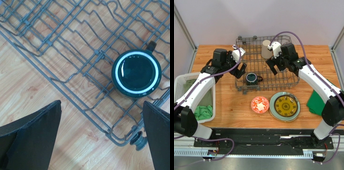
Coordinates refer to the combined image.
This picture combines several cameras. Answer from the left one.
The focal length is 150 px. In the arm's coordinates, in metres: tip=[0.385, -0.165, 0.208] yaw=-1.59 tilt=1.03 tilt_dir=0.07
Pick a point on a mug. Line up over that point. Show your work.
Mug: at (136, 73)
Where the gripper would land: (116, 108)
Gap right in the picture: about 0.039 m
Gap up in the picture: about 0.055 m
Picture right, in the arm's axes = (cos(yaw), sin(yaw)) = (cos(-1.59), sin(-1.59)) = (-0.019, -1.000)
Picture up, in the arm's axes = (-sin(yaw), cos(yaw)) = (1.000, -0.019)
Move = gap right * picture right + gap up * picture up = 0.039 * (-0.019, -1.000) + 0.055 * (1.000, -0.019) = (0.054, -0.040) m
Target = tip + move = (0.385, -0.165) + (0.054, -0.040) = (0.439, -0.205) m
Distance to move = sqrt(0.054^2 + (-0.040)^2) = 0.067 m
Lined up before moving (within 0.02 m)? 0.067 >= 0.02, so no
